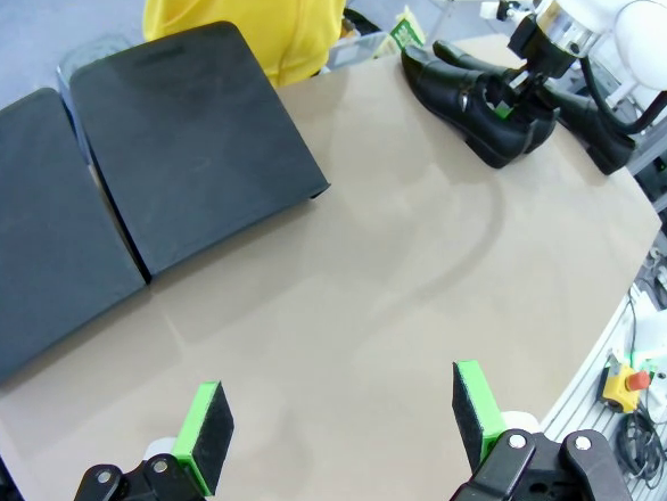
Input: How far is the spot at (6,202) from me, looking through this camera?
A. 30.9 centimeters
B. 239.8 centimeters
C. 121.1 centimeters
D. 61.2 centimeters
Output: A. 30.9 centimeters
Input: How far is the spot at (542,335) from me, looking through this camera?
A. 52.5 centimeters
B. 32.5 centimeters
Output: A. 52.5 centimeters
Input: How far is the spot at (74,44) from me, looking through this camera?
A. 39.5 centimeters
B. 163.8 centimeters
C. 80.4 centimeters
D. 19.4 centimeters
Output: B. 163.8 centimeters
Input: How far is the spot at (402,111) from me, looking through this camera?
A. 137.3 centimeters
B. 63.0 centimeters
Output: B. 63.0 centimeters
